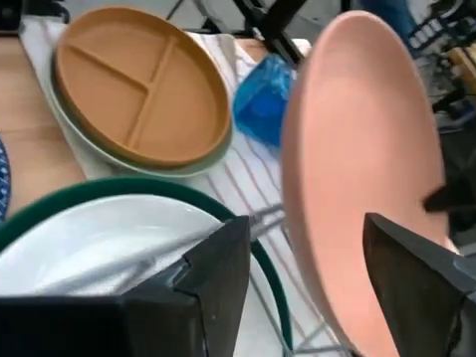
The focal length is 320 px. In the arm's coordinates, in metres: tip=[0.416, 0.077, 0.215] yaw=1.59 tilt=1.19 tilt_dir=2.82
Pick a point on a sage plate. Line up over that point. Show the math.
Sage plate: pixel (75, 114)
Where the gripper would land: (108, 341)
Offset right in the image ≈ -0.088 m
Offset up in the image ≈ 0.172 m
Image right, in the arm's axes = (cos(yaw), sin(yaw)) = (cos(1.59), sin(1.59)) = (-0.019, 1.000)
Image up, in the arm's axes = (-sin(yaw), cos(yaw)) = (-1.000, -0.019)
Move = offset right * image right + offset up * image up = -0.088 * (-0.019, 1.000) + 0.172 * (-1.000, -0.019) = (-0.170, -0.091) m
Goal = tip + move = (0.416, 0.077) + (-0.170, -0.091) = (0.246, -0.014) m
Distance to move = sqrt((-0.170)^2 + (-0.091)^2) = 0.193 m
Lined up before moving (within 0.02 m)? 0.193 >= 0.02, so no
